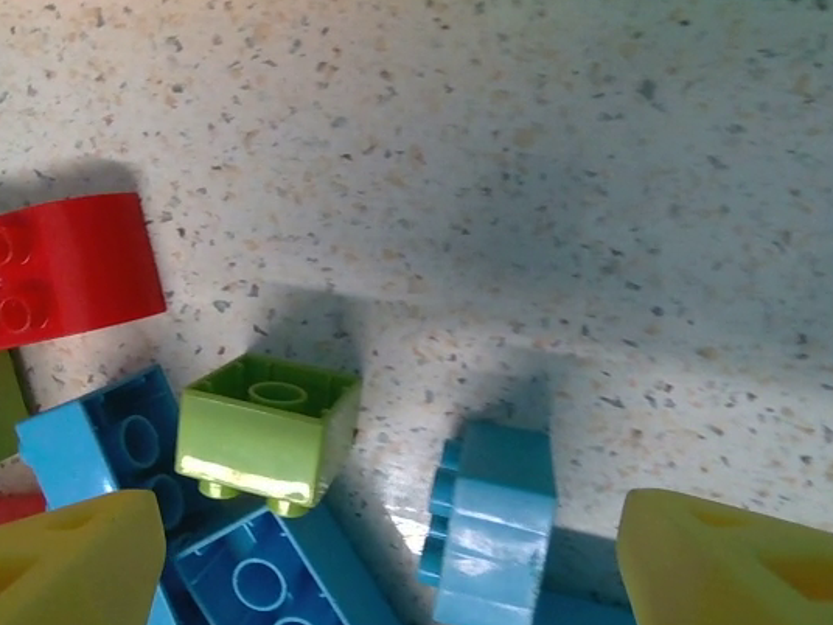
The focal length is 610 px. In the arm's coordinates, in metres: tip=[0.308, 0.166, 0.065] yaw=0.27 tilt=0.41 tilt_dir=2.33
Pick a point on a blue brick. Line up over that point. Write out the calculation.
Blue brick: pixel (282, 586)
Spot straight below the gripper: (434, 413)
Error right in the image ~ -0.033 m
Error up in the image ~ -0.038 m
Image right, in the arm's axes = (cos(yaw), sin(yaw)) = (cos(0.27), sin(0.27)) = (0.964, 0.267)
Image up, in the arm's axes = (-sin(yaw), cos(yaw)) = (-0.267, 0.964)
Move = error right * image right + error up * image up = -0.033 * (0.964, 0.267) + (-0.038) * (-0.267, 0.964) = (-0.022, -0.045) m
New position = tip + move = (0.308, 0.166) + (-0.022, -0.045) = (0.286, 0.121) m
Length of the move = sqrt((-0.022)**2 + (-0.045)**2) = 0.050 m
Lined up before moving (within 0.02 m)? 0.050 >= 0.02, so no
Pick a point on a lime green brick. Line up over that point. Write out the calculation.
Lime green brick: pixel (269, 423)
Spot straight below the gripper: (434, 413)
Error right in the image ~ -0.028 m
Error up in the image ~ 0.007 m
Image right, in the arm's axes = (cos(yaw), sin(yaw)) = (cos(0.27), sin(0.27)) = (0.964, 0.267)
Image up, in the arm's axes = (-sin(yaw), cos(yaw)) = (-0.267, 0.964)
Move = error right * image right + error up * image up = -0.028 * (0.964, 0.267) + 0.007 * (-0.267, 0.964) = (-0.029, -0.001) m
New position = tip + move = (0.308, 0.166) + (-0.029, -0.001) = (0.279, 0.165) m
Length of the move = sqrt((-0.029)**2 + (-0.001)**2) = 0.029 m
Lined up before moving (within 0.02 m)? 0.029 >= 0.02, so no
